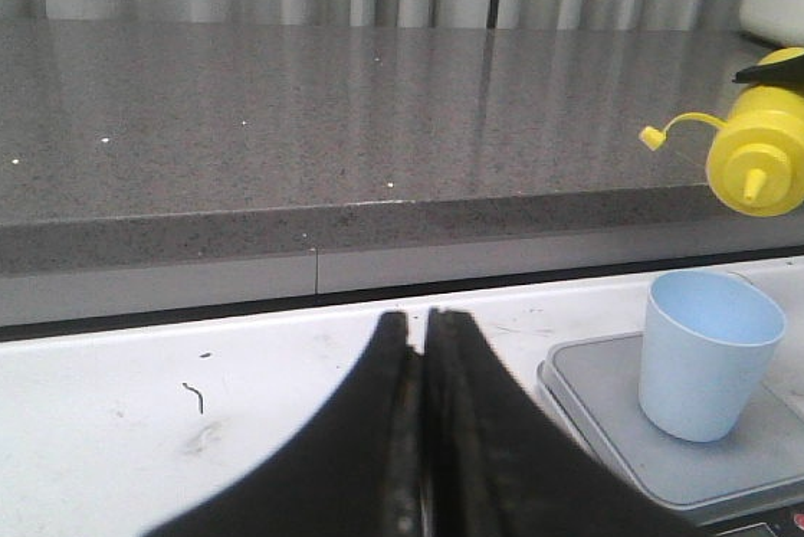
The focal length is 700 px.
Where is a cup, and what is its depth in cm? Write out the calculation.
Pixel: (708, 387)
Endpoints: (660, 429), (733, 275)
Size in the image = √((733 - 660)² + (429 - 275)²) = 170 px
Physical size ≈ 10.4 cm
Distance = focal length × physical size / size in the image = 700 × 10.4 / 170 = 42.8 cm
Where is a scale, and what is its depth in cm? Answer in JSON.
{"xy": [765, 488], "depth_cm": 40.0}
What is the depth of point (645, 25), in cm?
134.2
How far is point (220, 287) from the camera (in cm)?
56.5
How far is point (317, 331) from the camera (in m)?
0.566
